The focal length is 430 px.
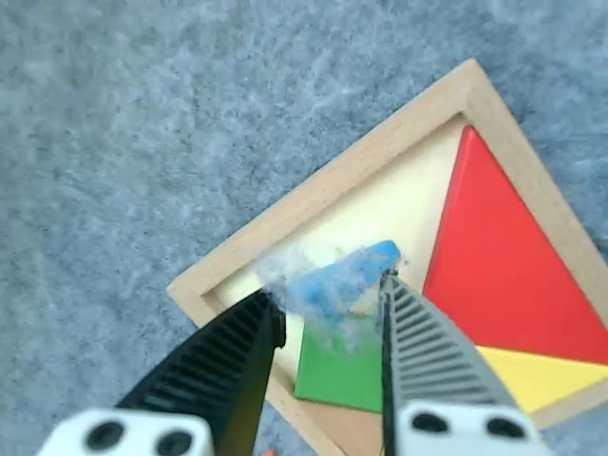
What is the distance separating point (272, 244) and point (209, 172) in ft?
0.103

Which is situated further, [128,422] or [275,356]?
[275,356]

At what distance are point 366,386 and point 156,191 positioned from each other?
0.098 m

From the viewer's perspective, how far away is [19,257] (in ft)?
0.528

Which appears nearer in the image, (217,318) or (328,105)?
(217,318)

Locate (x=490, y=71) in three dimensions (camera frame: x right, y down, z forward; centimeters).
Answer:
(5.3, -4.4, 12.1)

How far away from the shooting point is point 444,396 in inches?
3.19

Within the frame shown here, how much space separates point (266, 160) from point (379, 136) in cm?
3.7

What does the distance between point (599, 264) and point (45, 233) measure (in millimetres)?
184

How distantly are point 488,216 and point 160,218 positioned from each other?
10.6cm

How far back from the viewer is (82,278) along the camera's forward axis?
0.528ft

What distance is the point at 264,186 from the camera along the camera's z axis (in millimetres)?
141

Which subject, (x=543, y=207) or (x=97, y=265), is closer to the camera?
(x=543, y=207)

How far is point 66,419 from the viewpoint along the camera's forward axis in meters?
0.186

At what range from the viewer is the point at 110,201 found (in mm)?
149

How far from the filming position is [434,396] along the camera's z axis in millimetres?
81

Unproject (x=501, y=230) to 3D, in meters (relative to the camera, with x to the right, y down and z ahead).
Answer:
(0.058, 0.000, 0.127)

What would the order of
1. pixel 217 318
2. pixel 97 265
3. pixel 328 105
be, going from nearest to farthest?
pixel 217 318
pixel 328 105
pixel 97 265

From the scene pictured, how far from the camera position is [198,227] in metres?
0.148

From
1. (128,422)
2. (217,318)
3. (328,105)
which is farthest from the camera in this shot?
(328,105)

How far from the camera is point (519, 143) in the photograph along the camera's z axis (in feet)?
0.391

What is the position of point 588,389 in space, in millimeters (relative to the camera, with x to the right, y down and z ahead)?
(94, 53, 141)

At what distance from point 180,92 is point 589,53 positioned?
11.8 centimetres
